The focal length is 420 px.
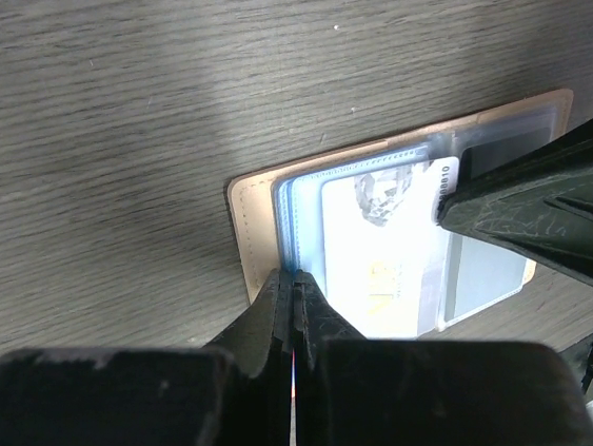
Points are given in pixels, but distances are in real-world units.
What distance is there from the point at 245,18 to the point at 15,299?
0.329 feet

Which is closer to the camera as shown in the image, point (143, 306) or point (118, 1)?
point (118, 1)

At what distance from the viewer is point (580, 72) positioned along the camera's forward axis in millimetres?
179

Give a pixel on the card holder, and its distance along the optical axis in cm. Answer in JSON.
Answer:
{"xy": [249, 226], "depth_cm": 13.6}

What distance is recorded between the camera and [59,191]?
0.355 ft

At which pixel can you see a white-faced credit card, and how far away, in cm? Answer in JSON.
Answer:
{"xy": [383, 257], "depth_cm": 16.3}

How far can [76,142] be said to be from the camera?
105mm

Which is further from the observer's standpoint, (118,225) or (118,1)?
(118,225)

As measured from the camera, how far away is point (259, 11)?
11.1 centimetres

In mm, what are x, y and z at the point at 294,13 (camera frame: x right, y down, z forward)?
(-1, -58, 115)

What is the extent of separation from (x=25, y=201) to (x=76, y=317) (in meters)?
0.040

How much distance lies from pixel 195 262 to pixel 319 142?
0.185 feet

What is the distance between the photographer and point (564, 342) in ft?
1.010

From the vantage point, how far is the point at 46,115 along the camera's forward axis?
0.100 metres

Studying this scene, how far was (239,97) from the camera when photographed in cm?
11.8

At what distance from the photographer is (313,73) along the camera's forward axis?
12.5cm

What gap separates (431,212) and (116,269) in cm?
11.5

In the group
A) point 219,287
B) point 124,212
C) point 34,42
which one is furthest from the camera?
point 219,287

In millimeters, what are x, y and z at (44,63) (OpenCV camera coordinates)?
(-58, -37, 95)
